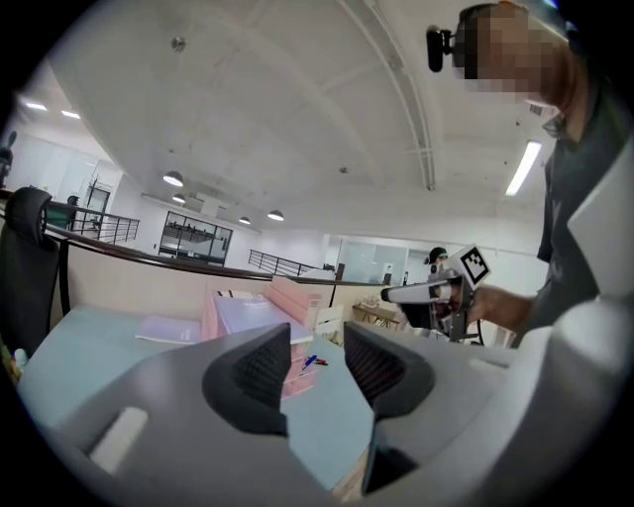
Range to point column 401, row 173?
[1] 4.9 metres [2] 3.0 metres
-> 2
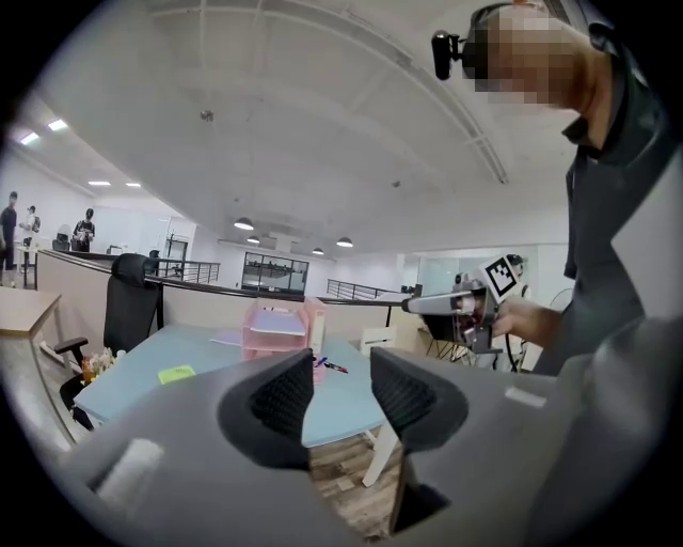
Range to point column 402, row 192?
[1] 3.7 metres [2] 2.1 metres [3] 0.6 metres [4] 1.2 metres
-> 1
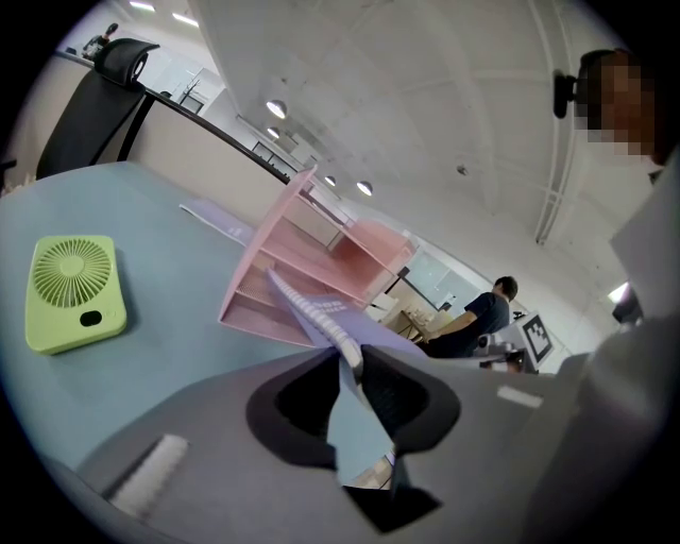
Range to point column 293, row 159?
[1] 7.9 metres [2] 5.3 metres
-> 2
